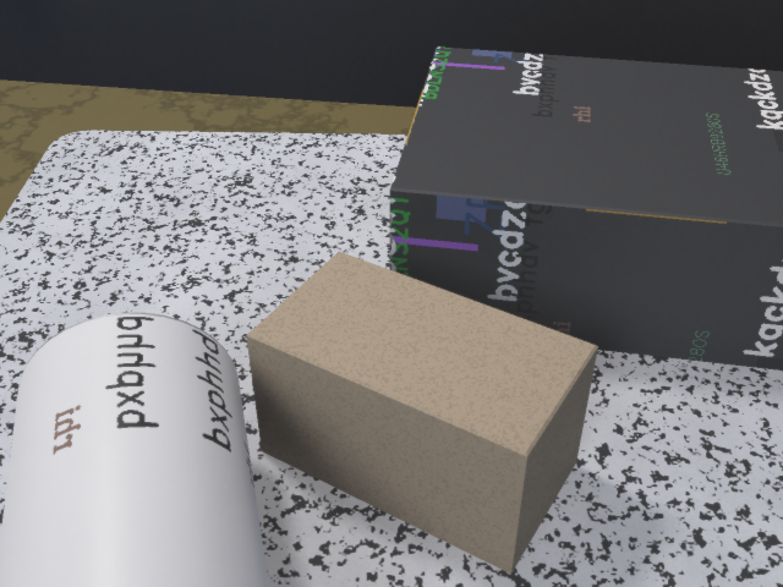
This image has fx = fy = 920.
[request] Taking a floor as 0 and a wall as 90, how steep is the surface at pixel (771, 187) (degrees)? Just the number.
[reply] 0
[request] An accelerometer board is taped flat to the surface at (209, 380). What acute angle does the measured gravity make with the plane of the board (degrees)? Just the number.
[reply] 40
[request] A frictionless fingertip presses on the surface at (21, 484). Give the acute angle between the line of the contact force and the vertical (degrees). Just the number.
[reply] 46
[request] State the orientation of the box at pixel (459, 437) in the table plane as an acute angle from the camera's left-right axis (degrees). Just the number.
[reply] 31
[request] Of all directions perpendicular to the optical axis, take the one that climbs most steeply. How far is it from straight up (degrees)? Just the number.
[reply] 39
